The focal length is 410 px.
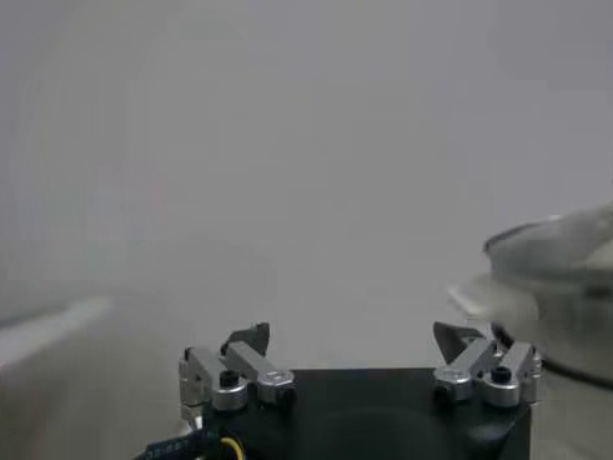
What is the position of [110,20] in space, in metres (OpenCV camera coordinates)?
(-0.289, -0.309, 0.623)

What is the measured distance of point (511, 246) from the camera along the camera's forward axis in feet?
1.20

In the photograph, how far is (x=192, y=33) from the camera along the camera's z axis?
0.62 meters

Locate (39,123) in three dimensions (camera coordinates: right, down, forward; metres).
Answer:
(-0.402, -0.161, 0.640)

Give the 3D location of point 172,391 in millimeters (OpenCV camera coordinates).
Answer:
(-207, 252, 647)

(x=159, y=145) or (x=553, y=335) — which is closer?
(x=553, y=335)

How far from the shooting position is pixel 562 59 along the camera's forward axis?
22.76 inches

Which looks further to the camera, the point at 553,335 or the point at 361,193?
the point at 361,193

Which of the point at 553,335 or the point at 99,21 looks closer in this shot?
the point at 553,335

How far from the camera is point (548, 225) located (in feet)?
1.31

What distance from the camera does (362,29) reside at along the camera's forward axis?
0.60 m

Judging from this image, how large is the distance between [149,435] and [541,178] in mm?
722

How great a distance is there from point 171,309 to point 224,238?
0.450 ft

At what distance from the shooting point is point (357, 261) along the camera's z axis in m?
0.62

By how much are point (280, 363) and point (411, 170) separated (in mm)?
355

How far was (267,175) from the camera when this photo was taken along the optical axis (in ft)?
2.04

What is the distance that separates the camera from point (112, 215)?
64.0 cm

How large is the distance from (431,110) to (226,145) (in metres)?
0.31

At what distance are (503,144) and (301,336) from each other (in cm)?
42.1

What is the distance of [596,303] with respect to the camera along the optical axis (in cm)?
21.6

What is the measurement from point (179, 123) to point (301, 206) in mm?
222
